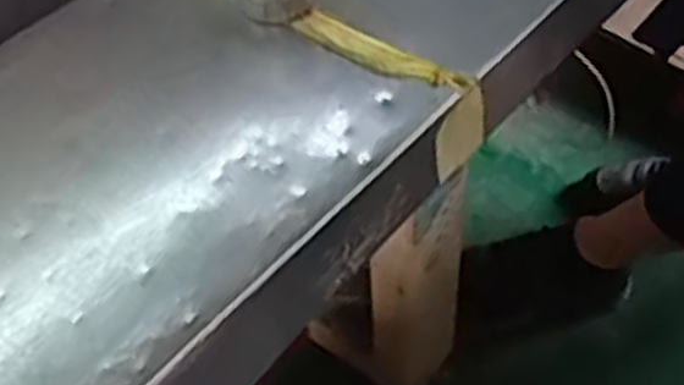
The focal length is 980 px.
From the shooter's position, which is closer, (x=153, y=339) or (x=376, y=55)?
(x=153, y=339)

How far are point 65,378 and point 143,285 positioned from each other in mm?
53

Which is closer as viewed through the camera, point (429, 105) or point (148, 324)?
point (148, 324)

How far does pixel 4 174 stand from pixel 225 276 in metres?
0.127

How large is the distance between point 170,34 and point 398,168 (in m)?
0.164

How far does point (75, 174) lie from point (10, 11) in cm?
19.7

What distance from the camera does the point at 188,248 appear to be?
18.70 inches

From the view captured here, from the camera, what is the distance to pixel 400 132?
50.7 centimetres

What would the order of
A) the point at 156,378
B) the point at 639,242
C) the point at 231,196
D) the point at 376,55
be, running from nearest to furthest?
the point at 156,378 < the point at 231,196 < the point at 376,55 < the point at 639,242

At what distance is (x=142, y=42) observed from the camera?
0.574m

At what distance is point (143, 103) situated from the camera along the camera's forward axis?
1.765 ft

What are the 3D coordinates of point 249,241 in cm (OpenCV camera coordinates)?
(-4.3, 2.3, 47.4)

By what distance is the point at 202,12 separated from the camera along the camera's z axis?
0.585 m

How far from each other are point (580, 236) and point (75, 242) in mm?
771

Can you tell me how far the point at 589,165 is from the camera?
55.26 inches

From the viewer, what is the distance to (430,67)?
53.1cm

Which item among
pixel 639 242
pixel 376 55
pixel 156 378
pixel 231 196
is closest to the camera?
pixel 156 378

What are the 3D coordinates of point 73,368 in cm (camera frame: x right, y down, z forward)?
(-11.2, 7.4, 43.8)

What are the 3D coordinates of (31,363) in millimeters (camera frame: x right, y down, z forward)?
(-130, 72, 442)

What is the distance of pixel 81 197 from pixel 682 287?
2.999 feet

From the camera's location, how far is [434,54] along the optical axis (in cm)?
76.4

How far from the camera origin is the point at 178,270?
1.532 ft

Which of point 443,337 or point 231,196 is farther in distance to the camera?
point 443,337
